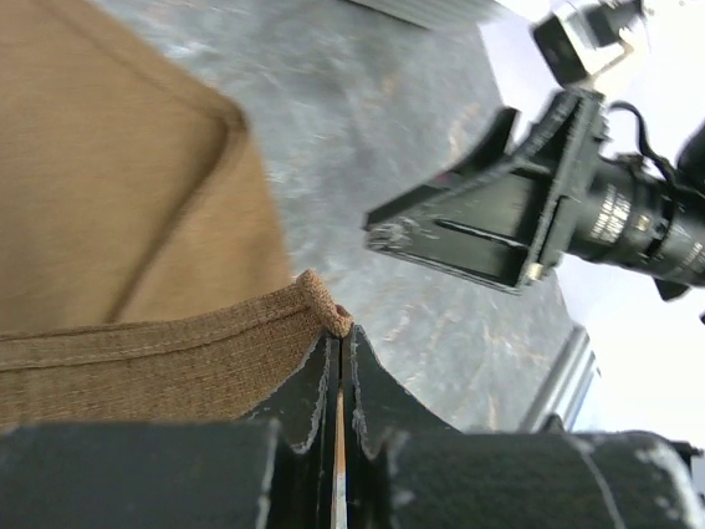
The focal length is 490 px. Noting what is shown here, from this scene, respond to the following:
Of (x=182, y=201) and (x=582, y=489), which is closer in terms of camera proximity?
(x=582, y=489)

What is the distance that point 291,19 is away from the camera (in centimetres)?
35.9

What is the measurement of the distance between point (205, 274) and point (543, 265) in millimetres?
181

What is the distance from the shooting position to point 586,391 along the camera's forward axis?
0.685m

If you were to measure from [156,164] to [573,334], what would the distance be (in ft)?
2.054

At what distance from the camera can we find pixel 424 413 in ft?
0.271

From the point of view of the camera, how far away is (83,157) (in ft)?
0.739

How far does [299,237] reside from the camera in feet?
1.057

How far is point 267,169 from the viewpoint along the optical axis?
0.313 m

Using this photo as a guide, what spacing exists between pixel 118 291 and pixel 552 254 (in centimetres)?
21.7

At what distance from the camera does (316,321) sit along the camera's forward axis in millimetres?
165

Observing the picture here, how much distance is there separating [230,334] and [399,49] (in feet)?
1.295

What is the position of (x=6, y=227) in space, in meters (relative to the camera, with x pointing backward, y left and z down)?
(-0.196, 0.142, -0.015)

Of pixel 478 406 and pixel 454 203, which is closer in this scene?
pixel 454 203

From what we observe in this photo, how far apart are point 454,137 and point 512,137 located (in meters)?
0.211

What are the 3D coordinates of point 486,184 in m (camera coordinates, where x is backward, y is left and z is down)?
(-0.244, -0.067, -0.040)

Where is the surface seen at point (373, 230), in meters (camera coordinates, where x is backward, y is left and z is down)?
(-0.253, -0.011, -0.017)

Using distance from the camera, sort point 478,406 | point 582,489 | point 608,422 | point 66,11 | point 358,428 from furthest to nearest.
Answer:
point 608,422, point 478,406, point 66,11, point 358,428, point 582,489

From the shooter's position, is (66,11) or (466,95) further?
(466,95)

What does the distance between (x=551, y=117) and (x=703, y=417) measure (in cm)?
63.9

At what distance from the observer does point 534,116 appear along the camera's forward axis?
2.146 ft

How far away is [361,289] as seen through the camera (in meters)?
0.360

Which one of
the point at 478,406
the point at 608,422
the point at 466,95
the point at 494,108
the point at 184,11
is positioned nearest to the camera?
the point at 184,11
